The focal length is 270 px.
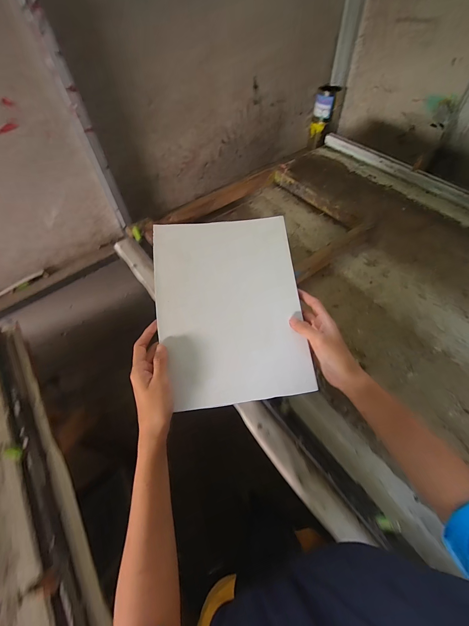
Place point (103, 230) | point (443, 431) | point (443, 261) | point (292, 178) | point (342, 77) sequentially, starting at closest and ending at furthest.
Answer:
point (443, 431) → point (443, 261) → point (292, 178) → point (103, 230) → point (342, 77)

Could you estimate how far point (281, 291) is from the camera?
0.396 meters

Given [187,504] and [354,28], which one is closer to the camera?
[187,504]

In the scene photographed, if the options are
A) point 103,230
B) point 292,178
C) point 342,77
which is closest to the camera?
point 292,178

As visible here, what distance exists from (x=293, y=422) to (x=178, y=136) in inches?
40.55

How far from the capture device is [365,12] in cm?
105.1

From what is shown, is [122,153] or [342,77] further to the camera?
[342,77]

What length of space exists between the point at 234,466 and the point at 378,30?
161.6 cm

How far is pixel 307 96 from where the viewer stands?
1.219 meters

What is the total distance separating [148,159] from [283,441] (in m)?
0.987

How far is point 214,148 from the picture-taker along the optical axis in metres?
1.096

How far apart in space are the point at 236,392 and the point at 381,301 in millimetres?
433

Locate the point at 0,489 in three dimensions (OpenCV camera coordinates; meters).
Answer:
(-0.386, 0.291, 0.442)

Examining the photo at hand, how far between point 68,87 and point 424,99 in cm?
126.1

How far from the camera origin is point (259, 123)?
1.158 metres

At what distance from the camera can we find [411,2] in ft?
3.097

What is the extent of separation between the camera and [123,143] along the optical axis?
86.4 cm

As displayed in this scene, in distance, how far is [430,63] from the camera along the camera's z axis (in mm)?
991

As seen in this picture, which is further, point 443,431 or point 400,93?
point 400,93

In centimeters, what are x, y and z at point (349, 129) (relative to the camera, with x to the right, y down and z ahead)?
(56.6, -90.3, 132.0)

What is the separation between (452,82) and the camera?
0.963 meters

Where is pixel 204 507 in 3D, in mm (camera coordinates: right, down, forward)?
(-61, 401, 552)

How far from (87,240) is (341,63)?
1.341 metres
